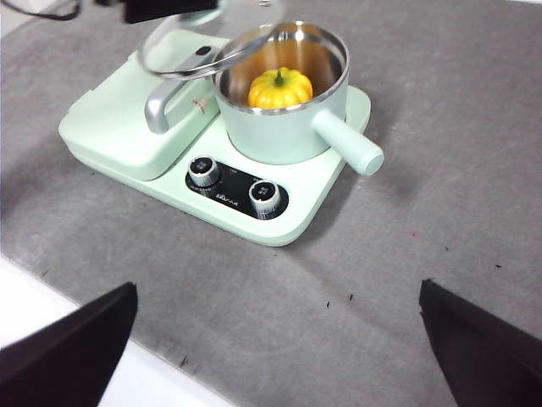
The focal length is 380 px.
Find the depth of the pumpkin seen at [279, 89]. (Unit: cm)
Estimated at 46.1 centimetres.

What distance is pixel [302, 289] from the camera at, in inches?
16.6 inches or so.

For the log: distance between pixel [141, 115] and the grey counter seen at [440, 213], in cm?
Straight line: 38.9 centimetres.

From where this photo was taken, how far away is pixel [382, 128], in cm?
Maybe 54.8 centimetres.

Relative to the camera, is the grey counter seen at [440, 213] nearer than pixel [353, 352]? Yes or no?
No.

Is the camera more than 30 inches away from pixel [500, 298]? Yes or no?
No.

